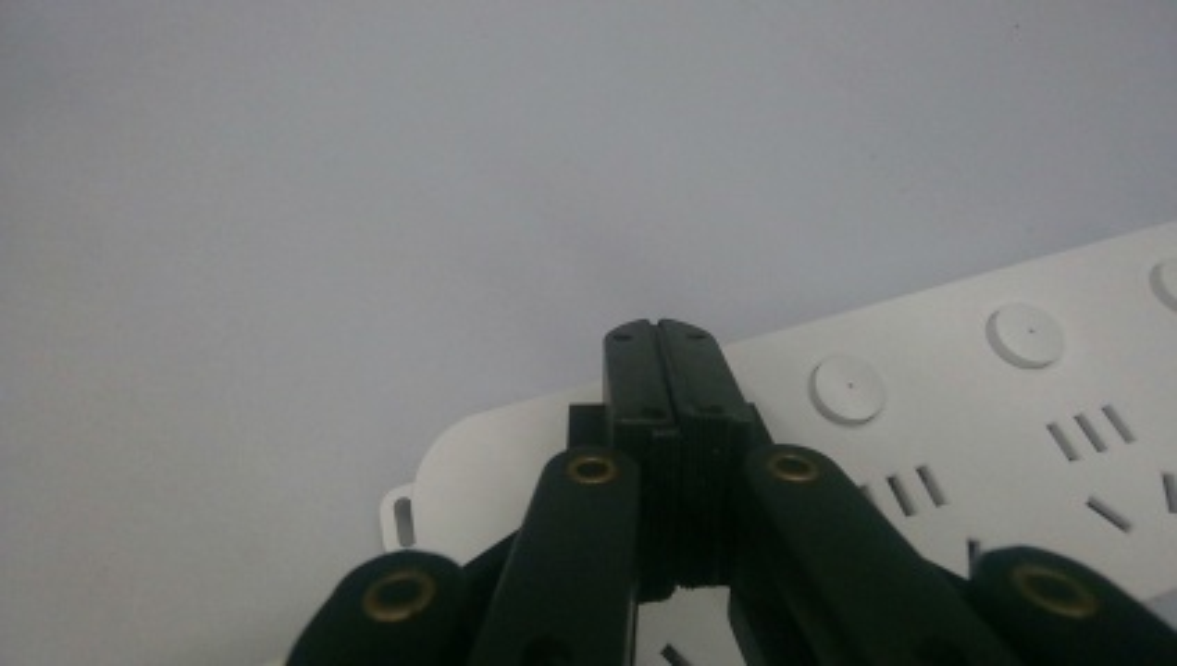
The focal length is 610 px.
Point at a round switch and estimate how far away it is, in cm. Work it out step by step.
Position in the image: (848, 387)
Edges: (809, 389), (884, 389)
Apparent size = 884 - 809 = 75 px
Real size ≈ 1.5 cm
Distance = focal length × real size / apparent size = 610 × 1.5 / 75 = 12.2 cm
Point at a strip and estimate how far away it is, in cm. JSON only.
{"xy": [972, 417], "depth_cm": 11.7}
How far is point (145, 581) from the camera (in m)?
0.133
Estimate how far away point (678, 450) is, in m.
0.074
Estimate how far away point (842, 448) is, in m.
0.114
